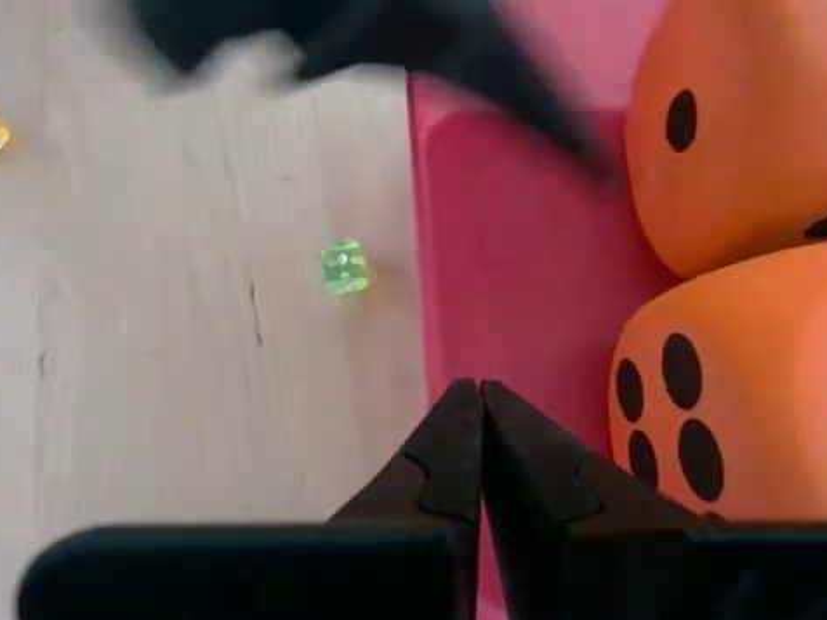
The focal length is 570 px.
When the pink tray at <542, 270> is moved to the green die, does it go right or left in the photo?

left

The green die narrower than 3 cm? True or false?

True.

